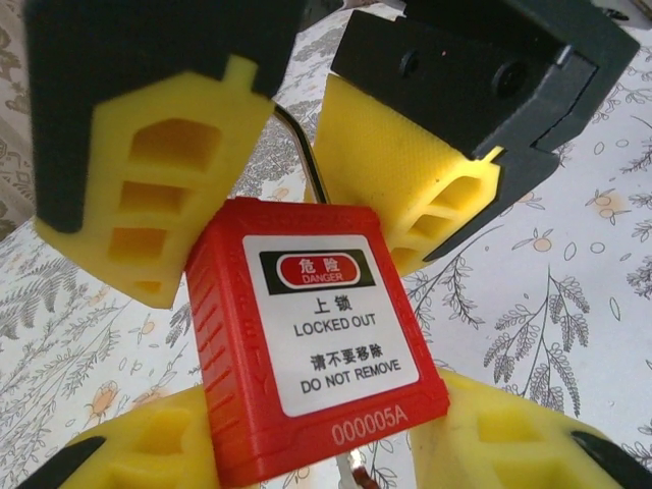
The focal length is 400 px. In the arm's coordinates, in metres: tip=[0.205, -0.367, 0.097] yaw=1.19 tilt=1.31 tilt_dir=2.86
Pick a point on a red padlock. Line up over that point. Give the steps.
Red padlock: pixel (317, 347)
Spot straight below the gripper: (337, 390)
Offset right in the picture: about 0.007 m, after correcting for the viewing angle (in raw pixels, the point is left of the landing spot)
Offset up in the picture: about -0.010 m, after correcting for the viewing angle (in raw pixels, the point is above the landing spot)
Picture right, in the arm's axes = (cos(yaw), sin(yaw)) = (cos(1.19), sin(1.19)) = (0.372, 0.928)
Picture up, in the arm's axes = (-sin(yaw), cos(yaw)) = (-0.928, 0.372)
Move = offset right * picture right + offset up * picture up = 0.007 * (0.372, 0.928) + (-0.010) * (-0.928, 0.372) = (0.012, 0.003) m
Goal = tip + move = (0.205, -0.367) + (0.012, 0.003) = (0.217, -0.364) m
Distance to move = sqrt(0.012^2 + 0.003^2) = 0.012 m
Lined up already (within 0.02 m)? 0.012 < 0.02, so yes
